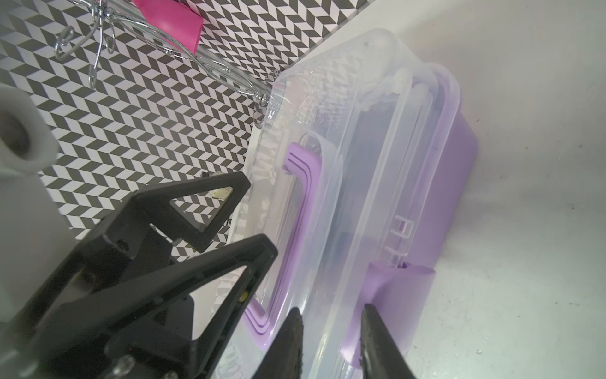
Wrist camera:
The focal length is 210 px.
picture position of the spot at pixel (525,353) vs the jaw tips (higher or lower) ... lower
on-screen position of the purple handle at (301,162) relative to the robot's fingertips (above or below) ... above
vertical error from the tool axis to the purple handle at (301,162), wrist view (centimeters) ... 4.1 up
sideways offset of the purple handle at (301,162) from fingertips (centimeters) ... 1.0 to the left
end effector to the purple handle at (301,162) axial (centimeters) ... 7.4
